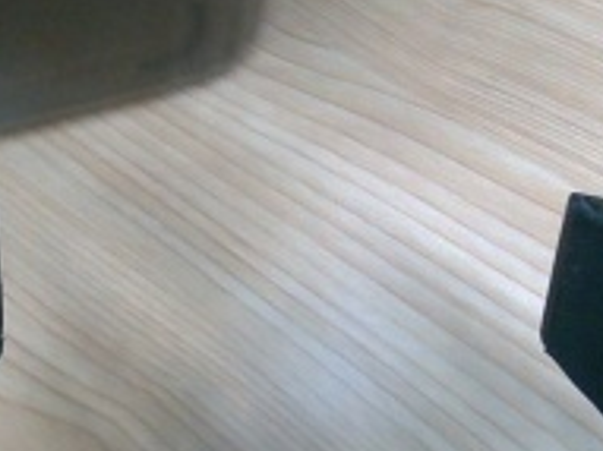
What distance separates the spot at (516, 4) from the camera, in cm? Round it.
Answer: 22cm
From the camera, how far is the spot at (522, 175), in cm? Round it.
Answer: 18cm
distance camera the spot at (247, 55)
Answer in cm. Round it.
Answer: 19cm
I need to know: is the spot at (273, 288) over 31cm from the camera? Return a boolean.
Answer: false
